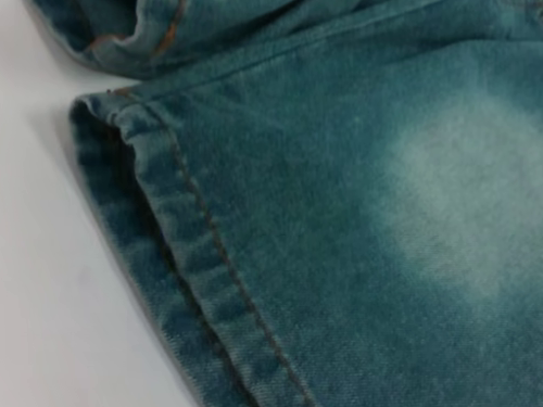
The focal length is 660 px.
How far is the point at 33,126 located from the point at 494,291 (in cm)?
18.2

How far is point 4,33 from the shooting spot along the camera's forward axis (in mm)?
217

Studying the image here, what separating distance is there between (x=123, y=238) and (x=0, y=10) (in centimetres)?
8.8

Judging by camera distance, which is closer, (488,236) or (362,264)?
(362,264)

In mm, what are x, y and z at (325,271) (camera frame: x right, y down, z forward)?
(18, 23, 223)

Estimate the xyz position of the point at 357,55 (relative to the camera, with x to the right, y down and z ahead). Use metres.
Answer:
(0.036, -0.062, 0.280)

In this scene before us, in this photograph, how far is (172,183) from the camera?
0.21 m

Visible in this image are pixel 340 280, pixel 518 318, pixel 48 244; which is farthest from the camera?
pixel 518 318

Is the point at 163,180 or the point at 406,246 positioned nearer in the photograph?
the point at 163,180

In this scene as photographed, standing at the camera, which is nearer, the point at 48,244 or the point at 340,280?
the point at 48,244

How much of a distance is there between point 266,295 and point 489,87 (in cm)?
18.0

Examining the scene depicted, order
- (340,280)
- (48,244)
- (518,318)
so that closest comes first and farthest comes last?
(48,244)
(340,280)
(518,318)

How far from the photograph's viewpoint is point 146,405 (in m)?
0.18

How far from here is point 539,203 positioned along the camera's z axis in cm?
30.9

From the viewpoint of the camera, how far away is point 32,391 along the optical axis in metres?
0.17

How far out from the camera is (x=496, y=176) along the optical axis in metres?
0.30

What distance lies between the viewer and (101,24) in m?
0.23

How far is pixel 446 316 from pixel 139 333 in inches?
4.58

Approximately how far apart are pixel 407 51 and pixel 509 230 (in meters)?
0.09

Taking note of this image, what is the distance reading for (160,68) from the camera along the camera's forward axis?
0.24 metres

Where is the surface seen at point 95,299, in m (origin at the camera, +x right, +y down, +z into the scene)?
(-0.049, 0.027, 0.187)

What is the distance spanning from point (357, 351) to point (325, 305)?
0.060ft

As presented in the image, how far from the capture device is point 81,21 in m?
0.23
